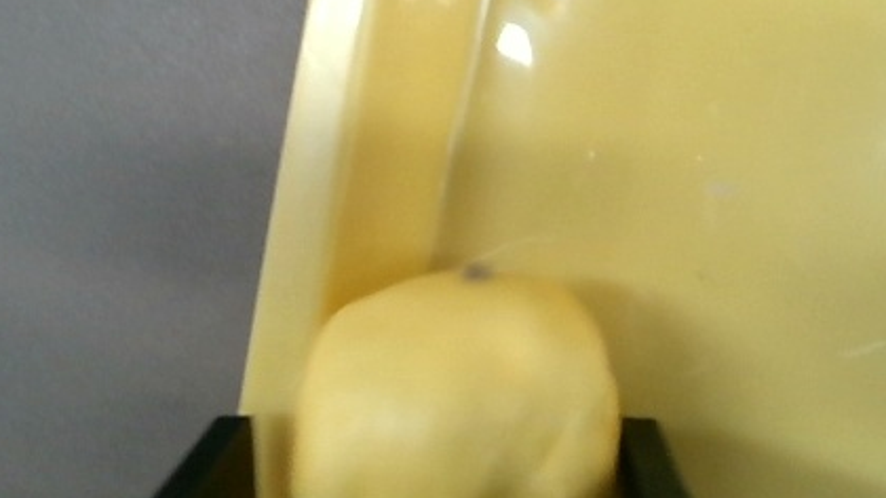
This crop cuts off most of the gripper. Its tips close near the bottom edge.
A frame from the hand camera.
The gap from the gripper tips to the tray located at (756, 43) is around 10.9 centimetres.
